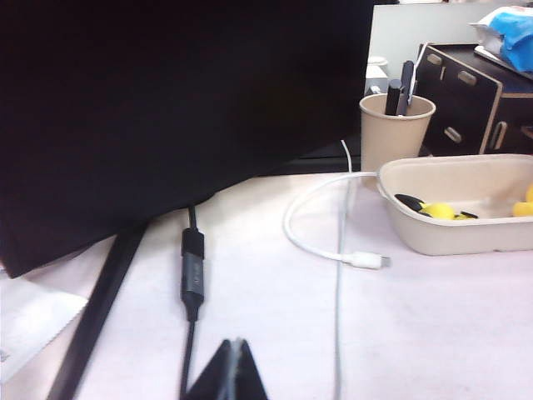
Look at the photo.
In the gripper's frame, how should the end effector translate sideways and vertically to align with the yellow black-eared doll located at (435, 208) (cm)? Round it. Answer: right 15 cm and down 9 cm
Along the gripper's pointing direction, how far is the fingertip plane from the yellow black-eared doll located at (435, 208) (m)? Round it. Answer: approx. 0.23 m
